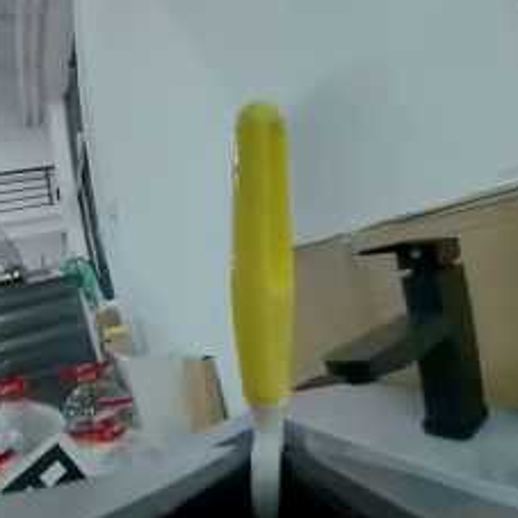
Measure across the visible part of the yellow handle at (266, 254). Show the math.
Real size ≈ 1.7 cm
Edge pixels: (233, 254), (290, 254)
Size in the image = 290 − 233 = 57 px
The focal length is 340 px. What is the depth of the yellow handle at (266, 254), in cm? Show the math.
Depth = focal length × real size / size in the image = 340 × 1.7 / 57 = 10.1 cm
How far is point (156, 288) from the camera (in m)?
1.36
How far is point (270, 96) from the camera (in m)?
0.57
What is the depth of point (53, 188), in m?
5.35
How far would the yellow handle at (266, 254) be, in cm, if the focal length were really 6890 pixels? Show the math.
Depth = focal length × real size / size in the image = 6890 × 1.7 / 57 = 205.5 cm
